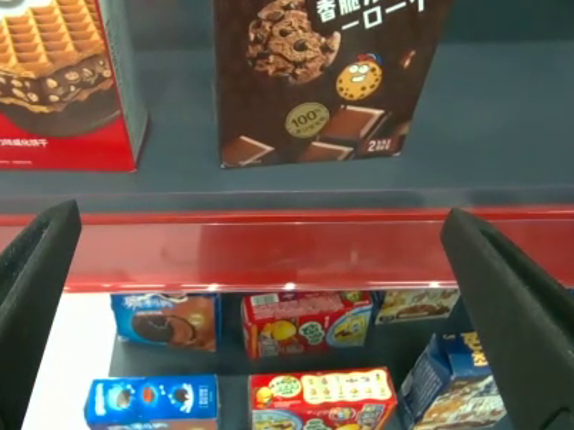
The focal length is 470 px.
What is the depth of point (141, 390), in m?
0.45
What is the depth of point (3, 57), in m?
0.18
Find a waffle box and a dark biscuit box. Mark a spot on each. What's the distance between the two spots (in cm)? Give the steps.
Waffle box: at (339, 403), depth ≈ 43.8 cm
Dark biscuit box: at (326, 47), depth ≈ 16.7 cm
Gap across the image ≈ 23.0 cm
Depth gap = 43.8 − 16.7 = 27.1 cm
Total distance = √(gap across the image² + depth gap²) = √(23.0² + 27.1²) = 35.5 cm
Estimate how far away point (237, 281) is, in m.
0.22
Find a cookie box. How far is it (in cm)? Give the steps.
Location: (145, 412)
Edge pixels: (85, 415), (216, 410)
Size in pixels = √((216 − 85)² + (415 − 410)²) = 131 px
Real size ≈ 12.5 cm
Distance from the camera = focal length × real size / size in pixels = 470 × 12.5 / 131 = 44.8 cm
